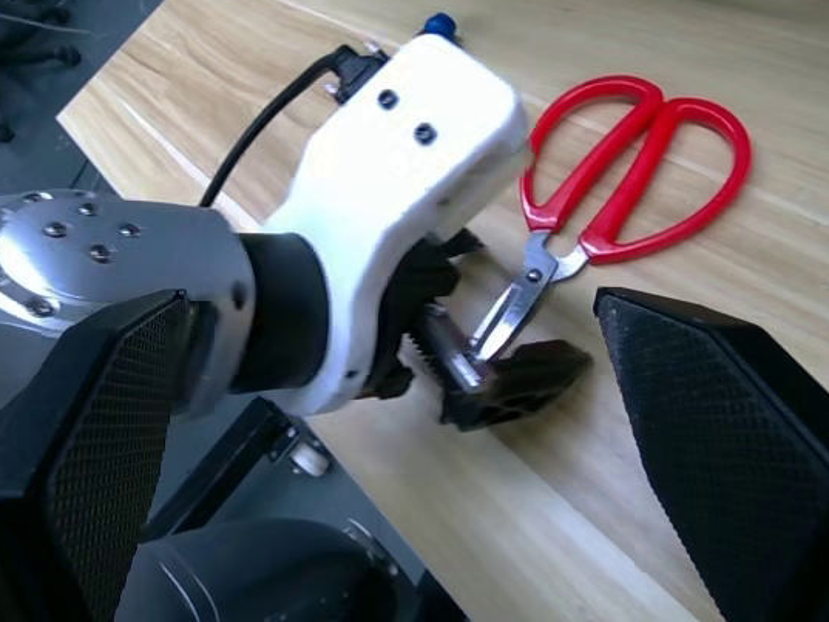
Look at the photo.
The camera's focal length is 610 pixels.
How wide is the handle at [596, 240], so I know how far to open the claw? 3.9 centimeters
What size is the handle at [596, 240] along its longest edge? 7.6 centimeters
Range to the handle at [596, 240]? 25.6 centimeters
